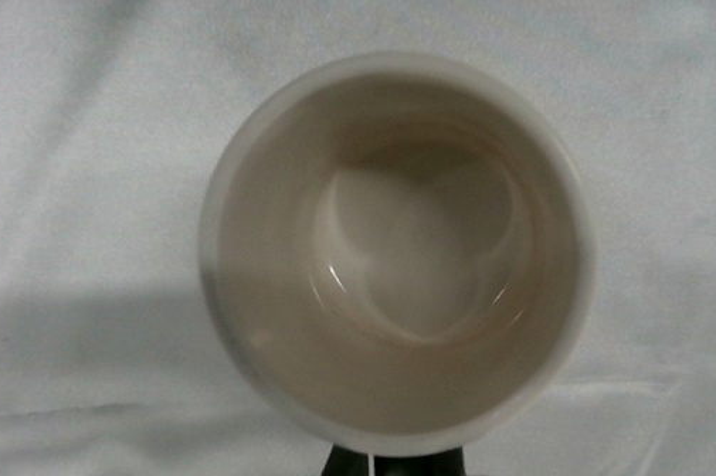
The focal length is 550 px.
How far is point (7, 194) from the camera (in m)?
0.213
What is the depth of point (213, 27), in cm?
21.0
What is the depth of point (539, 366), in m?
0.190
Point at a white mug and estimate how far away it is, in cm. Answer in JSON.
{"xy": [396, 235], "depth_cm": 20.3}
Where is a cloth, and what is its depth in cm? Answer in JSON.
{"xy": [698, 50], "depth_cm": 20.9}
